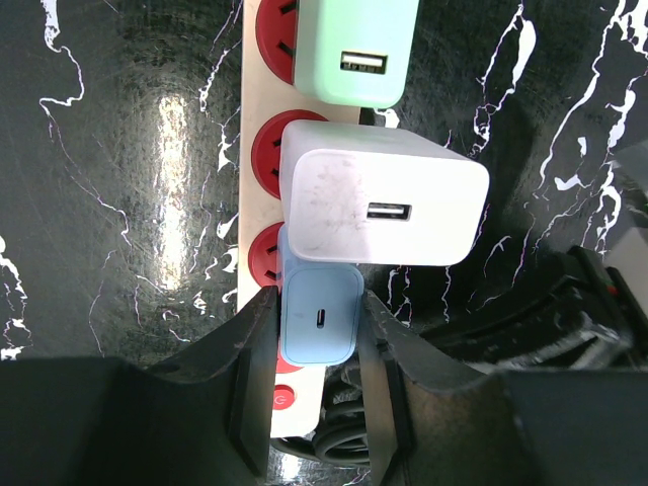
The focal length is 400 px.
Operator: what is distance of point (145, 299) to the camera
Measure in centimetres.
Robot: 20.2
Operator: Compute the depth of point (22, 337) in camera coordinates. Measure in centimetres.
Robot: 19.9
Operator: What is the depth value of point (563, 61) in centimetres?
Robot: 18.9
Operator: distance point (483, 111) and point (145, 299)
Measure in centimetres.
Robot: 19.4
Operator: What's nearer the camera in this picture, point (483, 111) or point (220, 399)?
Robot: point (220, 399)
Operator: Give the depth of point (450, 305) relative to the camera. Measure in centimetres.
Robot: 23.9
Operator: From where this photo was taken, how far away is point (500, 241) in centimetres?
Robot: 22.6
